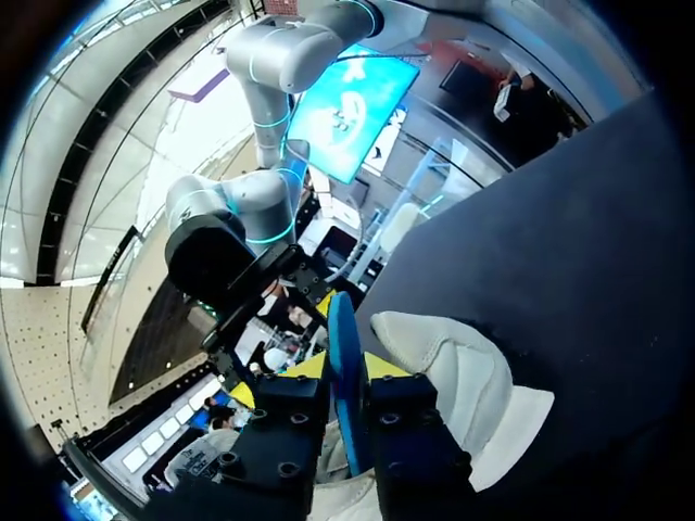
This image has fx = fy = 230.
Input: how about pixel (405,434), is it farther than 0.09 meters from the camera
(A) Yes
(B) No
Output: B
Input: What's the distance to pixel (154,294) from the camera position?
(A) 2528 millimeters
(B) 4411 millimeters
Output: B
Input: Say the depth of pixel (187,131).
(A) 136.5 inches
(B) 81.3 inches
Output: A
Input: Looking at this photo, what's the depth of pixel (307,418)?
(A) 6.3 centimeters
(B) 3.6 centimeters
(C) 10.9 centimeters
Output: A
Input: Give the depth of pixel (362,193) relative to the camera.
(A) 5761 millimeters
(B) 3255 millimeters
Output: A
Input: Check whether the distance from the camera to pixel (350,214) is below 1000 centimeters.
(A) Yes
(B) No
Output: A
